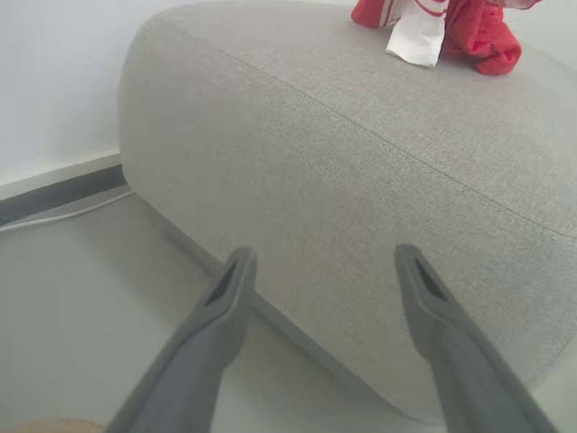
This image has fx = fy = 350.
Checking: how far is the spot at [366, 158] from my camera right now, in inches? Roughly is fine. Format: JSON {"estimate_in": 11}
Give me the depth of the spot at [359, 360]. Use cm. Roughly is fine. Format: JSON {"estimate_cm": 33}
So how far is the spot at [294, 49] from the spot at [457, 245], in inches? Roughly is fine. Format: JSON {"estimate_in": 9}
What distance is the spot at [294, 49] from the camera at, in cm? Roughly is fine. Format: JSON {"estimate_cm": 34}
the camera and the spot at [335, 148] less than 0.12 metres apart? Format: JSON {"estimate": false}
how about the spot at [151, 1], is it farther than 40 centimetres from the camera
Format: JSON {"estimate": true}
